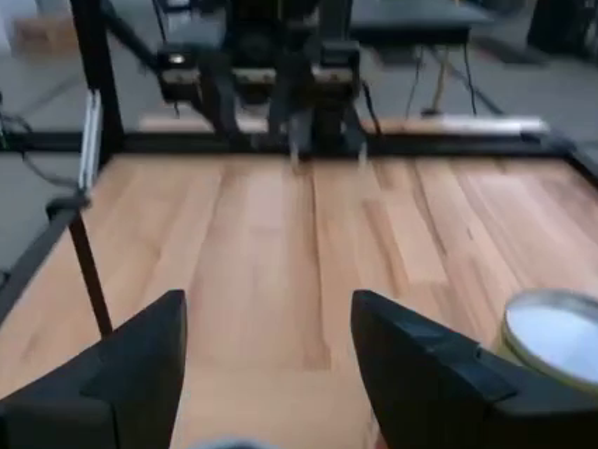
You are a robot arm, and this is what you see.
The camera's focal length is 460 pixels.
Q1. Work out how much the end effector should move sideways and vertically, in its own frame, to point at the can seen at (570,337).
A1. Right 16.1 cm / down 7.7 cm.

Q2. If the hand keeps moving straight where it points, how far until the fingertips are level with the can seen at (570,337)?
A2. 10.0 cm.

